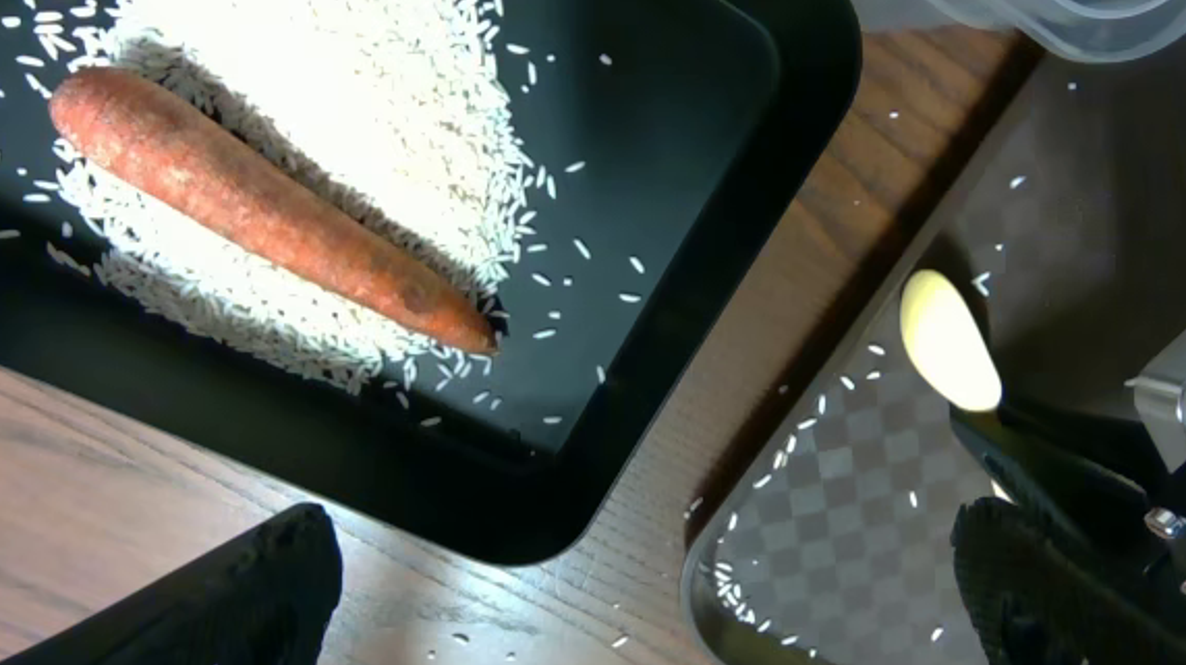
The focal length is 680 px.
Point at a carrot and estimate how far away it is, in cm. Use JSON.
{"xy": [131, 125], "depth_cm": 16.8}
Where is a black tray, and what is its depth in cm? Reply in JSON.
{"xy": [693, 123], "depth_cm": 20.5}
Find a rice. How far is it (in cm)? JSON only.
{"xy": [361, 79], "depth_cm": 19.3}
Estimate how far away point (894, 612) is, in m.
0.27
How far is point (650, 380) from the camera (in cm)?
20.7
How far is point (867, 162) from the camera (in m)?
0.22
